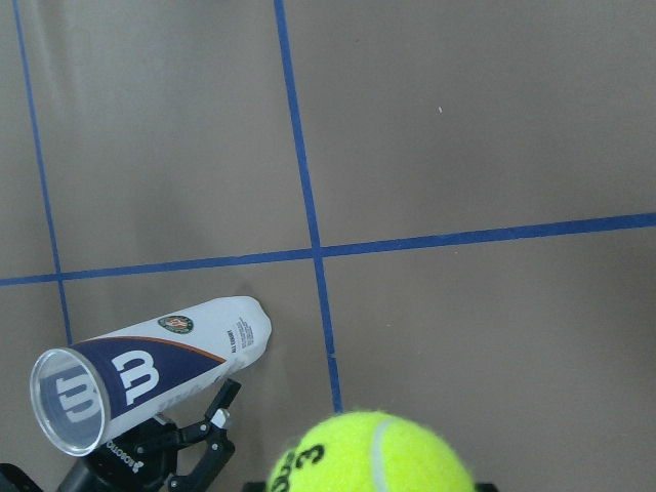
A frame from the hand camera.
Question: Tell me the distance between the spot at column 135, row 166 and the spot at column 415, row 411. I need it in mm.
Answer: 414 mm.

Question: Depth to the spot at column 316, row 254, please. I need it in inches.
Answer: 18.3 in.

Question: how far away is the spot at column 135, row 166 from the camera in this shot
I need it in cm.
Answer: 56.0 cm.

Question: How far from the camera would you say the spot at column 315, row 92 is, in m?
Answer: 0.448 m.

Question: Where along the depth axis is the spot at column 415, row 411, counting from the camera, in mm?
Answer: 436 mm.

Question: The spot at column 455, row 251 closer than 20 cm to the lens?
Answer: No.

